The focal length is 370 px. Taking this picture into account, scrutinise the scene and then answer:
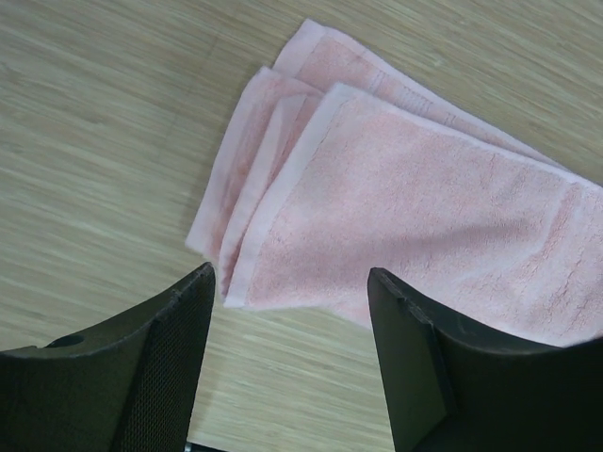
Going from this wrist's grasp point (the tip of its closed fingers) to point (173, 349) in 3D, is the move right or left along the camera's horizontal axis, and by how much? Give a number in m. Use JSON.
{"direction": "left", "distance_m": 0.031}

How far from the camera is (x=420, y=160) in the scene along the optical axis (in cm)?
27.8

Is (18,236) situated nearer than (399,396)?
No

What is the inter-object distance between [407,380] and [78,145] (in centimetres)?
27.3

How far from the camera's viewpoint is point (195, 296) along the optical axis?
0.120 meters

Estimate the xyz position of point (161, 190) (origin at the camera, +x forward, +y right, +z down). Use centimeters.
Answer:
(27.9, -10.7, -2.8)

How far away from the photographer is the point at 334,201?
28.4cm

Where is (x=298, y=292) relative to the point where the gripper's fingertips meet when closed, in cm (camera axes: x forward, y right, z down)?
(15.9, 0.0, 3.5)

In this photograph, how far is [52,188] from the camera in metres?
0.272

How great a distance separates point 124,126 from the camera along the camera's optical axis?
0.874 ft

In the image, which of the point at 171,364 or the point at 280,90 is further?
the point at 280,90

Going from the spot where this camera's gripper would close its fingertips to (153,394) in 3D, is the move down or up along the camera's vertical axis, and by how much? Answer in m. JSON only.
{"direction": "down", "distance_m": 0.020}

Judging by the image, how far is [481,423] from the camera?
65 mm

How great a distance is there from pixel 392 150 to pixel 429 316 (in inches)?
7.88

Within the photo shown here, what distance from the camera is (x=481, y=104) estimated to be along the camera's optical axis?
11.19 inches

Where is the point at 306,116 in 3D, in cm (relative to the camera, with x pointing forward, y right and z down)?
(27.5, 0.3, -8.3)

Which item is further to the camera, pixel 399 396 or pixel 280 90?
pixel 280 90

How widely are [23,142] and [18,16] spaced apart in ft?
0.271

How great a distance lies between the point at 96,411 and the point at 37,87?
0.911 ft

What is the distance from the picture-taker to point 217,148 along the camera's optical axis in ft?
0.904

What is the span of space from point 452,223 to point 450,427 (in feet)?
0.760

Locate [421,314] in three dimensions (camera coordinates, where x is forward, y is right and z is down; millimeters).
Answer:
(95, 31, 22)

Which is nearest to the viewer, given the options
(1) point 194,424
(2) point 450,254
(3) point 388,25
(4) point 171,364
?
(4) point 171,364

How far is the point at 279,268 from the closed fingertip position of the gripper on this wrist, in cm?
15.4

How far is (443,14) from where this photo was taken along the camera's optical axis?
0.267m

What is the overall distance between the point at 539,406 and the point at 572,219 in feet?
1.045

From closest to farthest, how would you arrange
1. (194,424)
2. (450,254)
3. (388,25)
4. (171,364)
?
(171,364), (388,25), (450,254), (194,424)
